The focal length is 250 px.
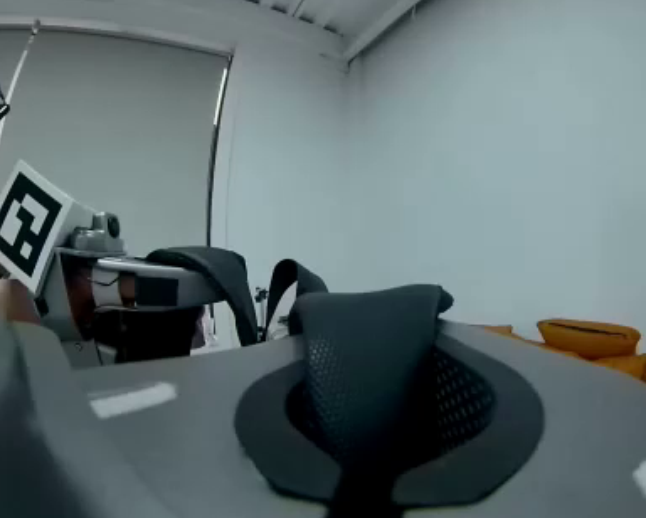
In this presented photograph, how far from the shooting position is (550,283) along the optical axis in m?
0.782

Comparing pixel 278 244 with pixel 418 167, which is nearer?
pixel 418 167

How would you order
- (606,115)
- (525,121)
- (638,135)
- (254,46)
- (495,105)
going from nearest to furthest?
1. (638,135)
2. (606,115)
3. (525,121)
4. (495,105)
5. (254,46)

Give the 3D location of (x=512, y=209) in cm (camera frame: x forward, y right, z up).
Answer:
(90.0, 82.6, 19.2)

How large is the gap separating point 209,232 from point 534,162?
2029 millimetres

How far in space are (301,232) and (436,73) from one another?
1.487m

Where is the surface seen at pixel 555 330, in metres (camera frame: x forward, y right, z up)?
(0.676, 0.798, -0.313)

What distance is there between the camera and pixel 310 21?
64.88 inches

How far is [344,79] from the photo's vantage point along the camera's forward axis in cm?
197.9

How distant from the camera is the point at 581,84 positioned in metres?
0.489

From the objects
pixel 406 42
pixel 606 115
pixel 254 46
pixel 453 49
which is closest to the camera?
pixel 606 115

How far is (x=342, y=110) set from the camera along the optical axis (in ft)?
6.602

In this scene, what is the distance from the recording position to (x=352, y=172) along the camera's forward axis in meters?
2.070

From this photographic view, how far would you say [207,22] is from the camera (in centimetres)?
150.4

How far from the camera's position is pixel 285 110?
184.6 centimetres

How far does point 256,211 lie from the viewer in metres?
1.877

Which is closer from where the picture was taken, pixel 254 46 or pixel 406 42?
pixel 406 42

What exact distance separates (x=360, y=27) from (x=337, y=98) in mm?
685

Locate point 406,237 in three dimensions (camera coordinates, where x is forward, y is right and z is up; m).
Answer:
(1.572, 0.526, 0.125)

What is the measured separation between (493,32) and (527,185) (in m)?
0.869

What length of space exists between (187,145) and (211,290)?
1.997m

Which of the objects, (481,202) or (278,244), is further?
(278,244)

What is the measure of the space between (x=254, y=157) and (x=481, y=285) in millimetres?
1720
